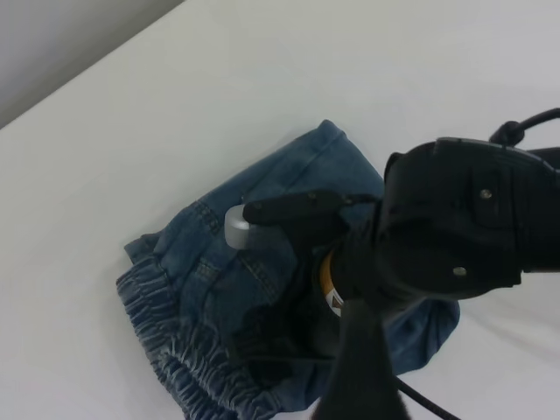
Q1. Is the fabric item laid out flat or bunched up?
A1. Partly folded and bunched up

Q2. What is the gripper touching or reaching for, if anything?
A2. It is at the blue denim garment; a firm grip isn't clear

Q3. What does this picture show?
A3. A black robot gripper is over a piece of dark blue denim clothing with a gathered, stretchy edge, lying on a plain white surface.

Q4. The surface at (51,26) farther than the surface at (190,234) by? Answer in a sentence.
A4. The gap is 0.088 meters.

